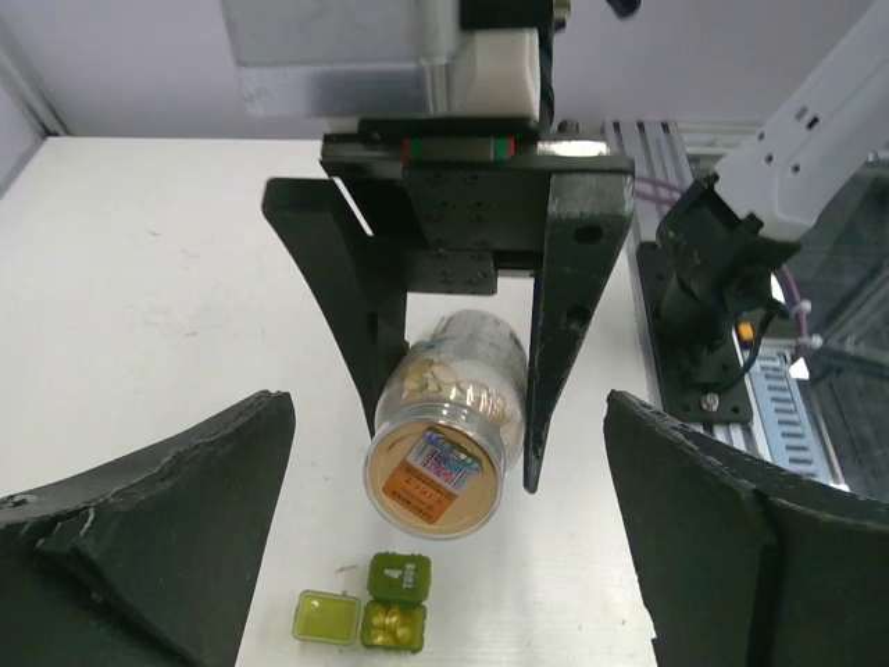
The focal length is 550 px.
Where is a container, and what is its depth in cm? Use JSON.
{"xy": [446, 445], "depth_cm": 14.7}
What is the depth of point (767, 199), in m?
0.349
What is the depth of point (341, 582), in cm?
38.2
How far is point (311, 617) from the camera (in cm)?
34.4
